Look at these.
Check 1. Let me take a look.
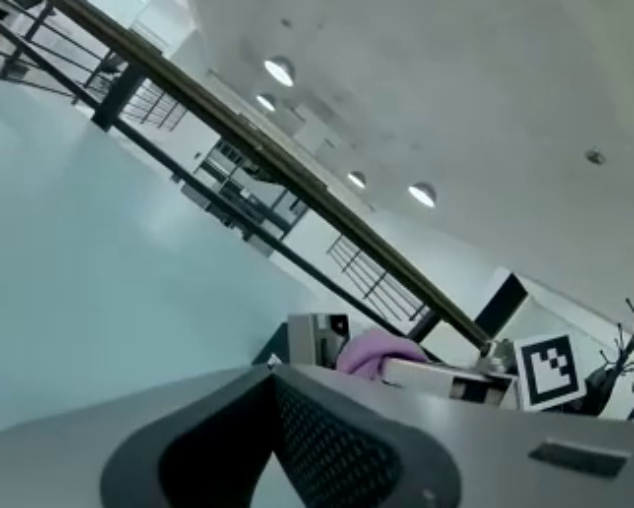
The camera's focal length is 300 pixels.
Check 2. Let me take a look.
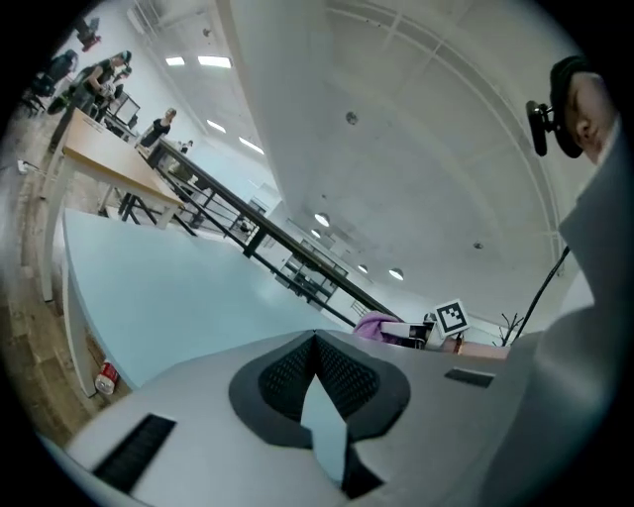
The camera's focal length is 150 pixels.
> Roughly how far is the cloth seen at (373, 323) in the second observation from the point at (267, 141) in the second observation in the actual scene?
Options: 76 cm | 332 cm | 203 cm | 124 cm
332 cm
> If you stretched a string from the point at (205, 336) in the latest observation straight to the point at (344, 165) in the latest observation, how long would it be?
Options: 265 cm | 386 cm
386 cm
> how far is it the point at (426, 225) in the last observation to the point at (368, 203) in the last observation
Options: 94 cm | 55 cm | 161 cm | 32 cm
161 cm
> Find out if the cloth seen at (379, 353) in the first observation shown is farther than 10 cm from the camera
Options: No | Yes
Yes
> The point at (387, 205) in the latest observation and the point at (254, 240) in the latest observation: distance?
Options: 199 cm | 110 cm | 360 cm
360 cm
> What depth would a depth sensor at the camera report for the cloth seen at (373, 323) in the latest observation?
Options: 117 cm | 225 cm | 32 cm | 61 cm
32 cm
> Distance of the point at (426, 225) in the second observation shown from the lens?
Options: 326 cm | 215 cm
326 cm
